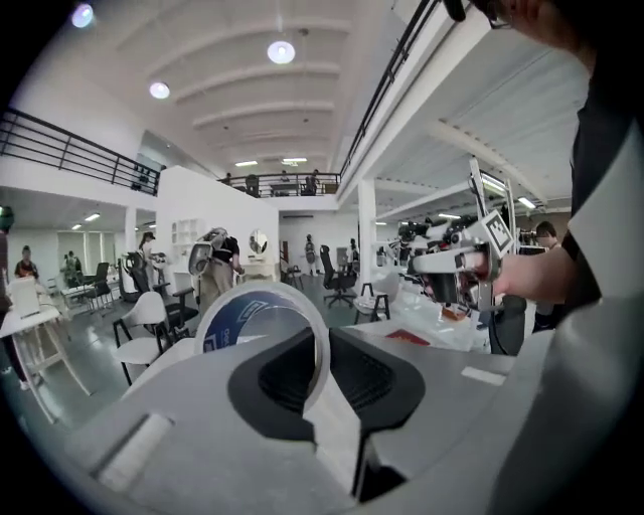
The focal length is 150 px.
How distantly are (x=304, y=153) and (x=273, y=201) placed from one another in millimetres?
4513

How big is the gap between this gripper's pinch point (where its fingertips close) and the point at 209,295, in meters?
2.542

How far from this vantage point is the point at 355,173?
119.18 inches

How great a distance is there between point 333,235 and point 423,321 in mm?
4625

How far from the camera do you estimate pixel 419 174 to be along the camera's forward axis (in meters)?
2.795

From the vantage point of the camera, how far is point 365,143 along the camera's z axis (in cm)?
205.8

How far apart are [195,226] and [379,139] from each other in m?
4.488

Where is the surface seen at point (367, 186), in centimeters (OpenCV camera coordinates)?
(91.8, -131.7, 276.9)

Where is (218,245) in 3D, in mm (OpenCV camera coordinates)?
(-1387, -102, 1833)

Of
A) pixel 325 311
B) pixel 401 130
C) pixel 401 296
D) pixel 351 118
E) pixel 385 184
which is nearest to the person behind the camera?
pixel 401 130

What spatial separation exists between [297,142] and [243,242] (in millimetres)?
6087

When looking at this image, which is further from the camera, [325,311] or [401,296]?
[325,311]

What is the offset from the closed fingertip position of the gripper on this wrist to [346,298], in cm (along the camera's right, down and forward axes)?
(53.0, 89.1, 298.0)

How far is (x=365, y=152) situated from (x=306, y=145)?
6078mm

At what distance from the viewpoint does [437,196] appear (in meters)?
1.090

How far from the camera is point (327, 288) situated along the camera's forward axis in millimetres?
2903

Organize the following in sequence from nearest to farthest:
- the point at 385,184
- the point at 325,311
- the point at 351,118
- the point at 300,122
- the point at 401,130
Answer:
the point at 401,130, the point at 325,311, the point at 385,184, the point at 351,118, the point at 300,122

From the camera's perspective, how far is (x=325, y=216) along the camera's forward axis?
226.49 inches

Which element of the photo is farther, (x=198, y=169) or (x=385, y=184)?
(x=198, y=169)

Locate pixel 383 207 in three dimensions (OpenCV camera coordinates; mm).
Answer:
(2386, -1742, 5391)

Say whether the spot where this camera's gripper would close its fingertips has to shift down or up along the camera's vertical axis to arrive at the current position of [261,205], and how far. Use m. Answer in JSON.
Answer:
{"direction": "up", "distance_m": 1.277}

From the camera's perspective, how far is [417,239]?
1.457 metres

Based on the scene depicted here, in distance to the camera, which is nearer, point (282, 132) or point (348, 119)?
point (348, 119)

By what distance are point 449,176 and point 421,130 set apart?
2311 mm

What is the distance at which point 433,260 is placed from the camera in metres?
0.193

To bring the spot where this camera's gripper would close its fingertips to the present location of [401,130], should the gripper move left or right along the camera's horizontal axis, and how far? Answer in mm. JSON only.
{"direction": "right", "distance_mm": 888}

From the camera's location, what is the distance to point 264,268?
3.302m
